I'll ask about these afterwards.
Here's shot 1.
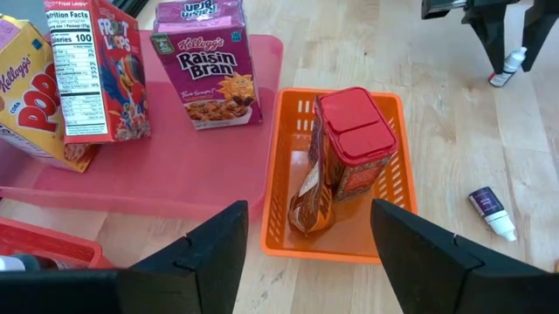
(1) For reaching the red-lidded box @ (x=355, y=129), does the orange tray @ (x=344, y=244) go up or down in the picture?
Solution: up
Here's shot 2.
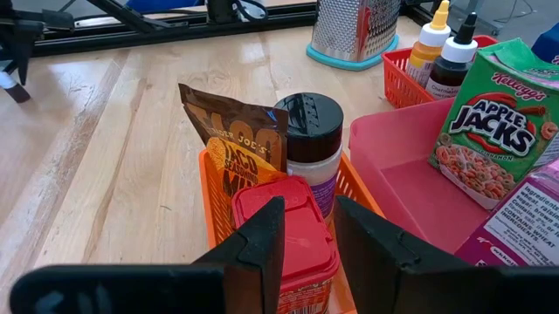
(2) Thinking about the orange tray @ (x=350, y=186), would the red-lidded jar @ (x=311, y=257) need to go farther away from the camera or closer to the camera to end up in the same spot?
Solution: farther
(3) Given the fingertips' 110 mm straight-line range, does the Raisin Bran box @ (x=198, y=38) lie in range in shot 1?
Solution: no
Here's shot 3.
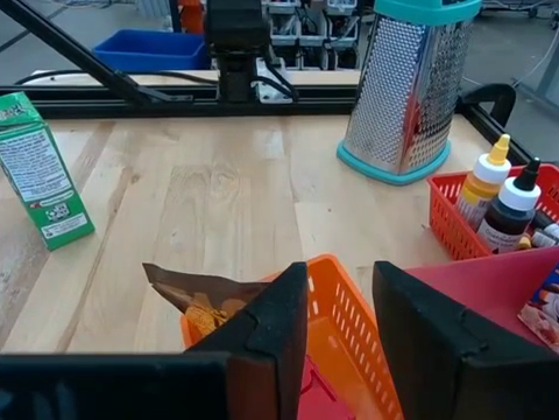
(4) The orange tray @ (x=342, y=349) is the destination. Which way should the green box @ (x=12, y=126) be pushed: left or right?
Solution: right
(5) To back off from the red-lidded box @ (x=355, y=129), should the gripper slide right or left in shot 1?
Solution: left
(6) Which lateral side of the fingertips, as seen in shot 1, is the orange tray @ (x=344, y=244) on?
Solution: right
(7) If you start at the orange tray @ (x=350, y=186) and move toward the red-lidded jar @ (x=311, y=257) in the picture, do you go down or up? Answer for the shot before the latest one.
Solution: down
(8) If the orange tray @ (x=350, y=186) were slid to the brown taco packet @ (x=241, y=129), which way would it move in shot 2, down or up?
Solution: up
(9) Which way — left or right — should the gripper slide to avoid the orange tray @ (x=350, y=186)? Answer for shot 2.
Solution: left
